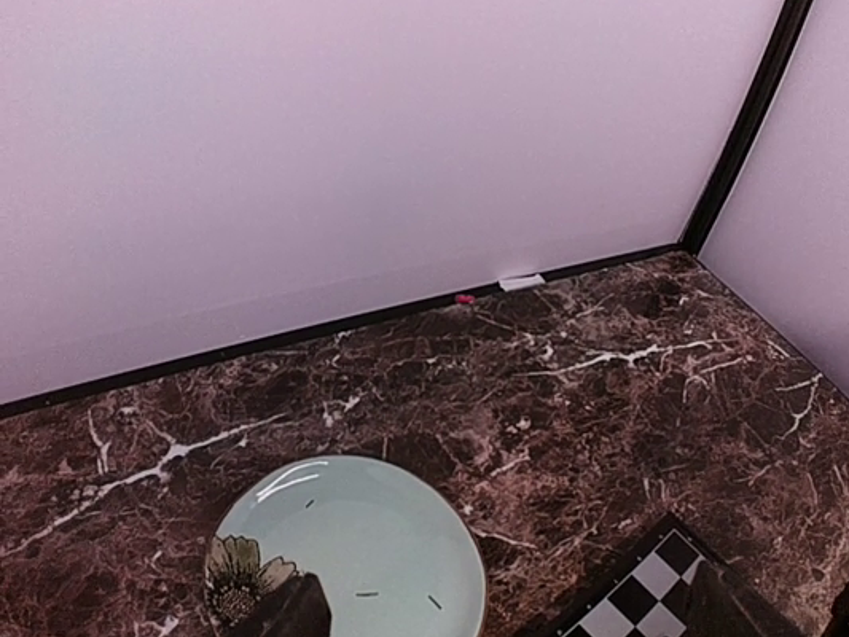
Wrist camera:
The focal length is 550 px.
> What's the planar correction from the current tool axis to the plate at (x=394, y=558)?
7.7 centimeters to the left, then 22.2 centimeters down
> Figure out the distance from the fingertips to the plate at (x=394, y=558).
30.8 centimeters
